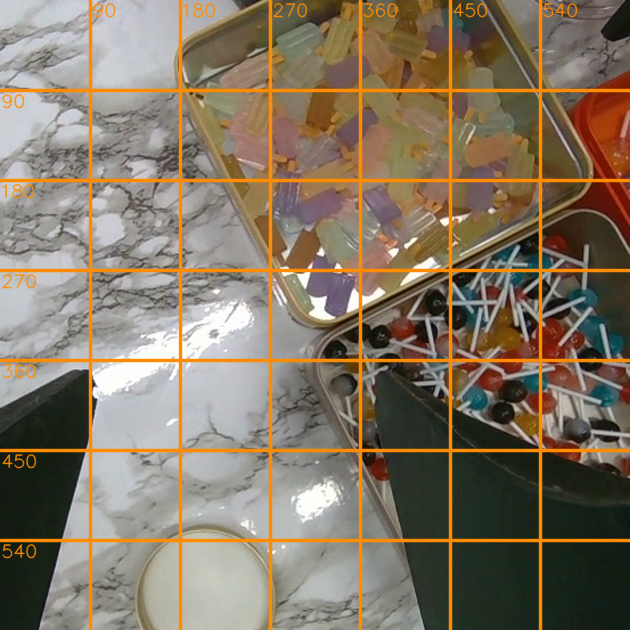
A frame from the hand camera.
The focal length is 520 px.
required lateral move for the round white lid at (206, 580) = left
